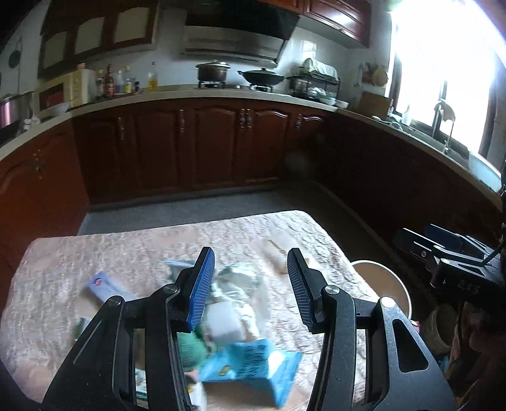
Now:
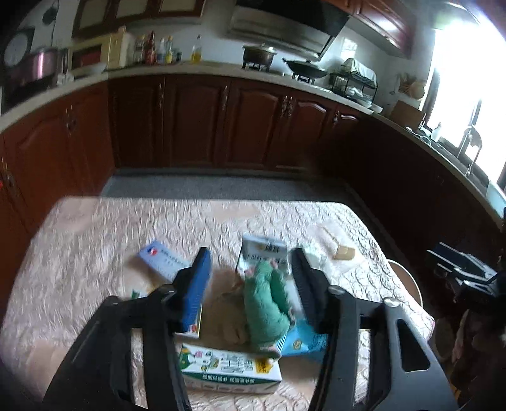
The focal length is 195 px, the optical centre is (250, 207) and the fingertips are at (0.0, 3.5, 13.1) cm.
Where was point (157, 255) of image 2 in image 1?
[100, 285]
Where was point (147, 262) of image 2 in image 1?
[93, 291]
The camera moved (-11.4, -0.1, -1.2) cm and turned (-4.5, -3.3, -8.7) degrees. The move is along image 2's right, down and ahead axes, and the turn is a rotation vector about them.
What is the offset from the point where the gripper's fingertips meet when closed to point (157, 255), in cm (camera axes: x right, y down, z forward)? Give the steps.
Match in image 1: (100, 285)
Lens distortion: too large to triangulate
Depth ≈ 28.8 cm
Right of the camera ≈ -15.4 cm
Down from the camera ≈ 7.9 cm
Offset = (right, down, depth) - fingertips = (-15.4, 7.9, 28.8) - (0.0, 3.5, 13.1) = (-15.4, 4.4, 15.7) cm
Would the fingertips close on that exact spot? no
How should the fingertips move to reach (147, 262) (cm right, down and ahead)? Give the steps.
Match in image 1: (93, 291)
Lens distortion: too large to triangulate
Depth ≈ 27.4 cm
Right of the camera ≈ -16.7 cm
Down from the camera ≈ 8.9 cm
Offset = (right, down, depth) - fingertips = (-16.7, 8.9, 27.4) - (0.0, 3.5, 13.1) = (-16.7, 5.4, 14.3) cm
Would the fingertips close on that exact spot? no
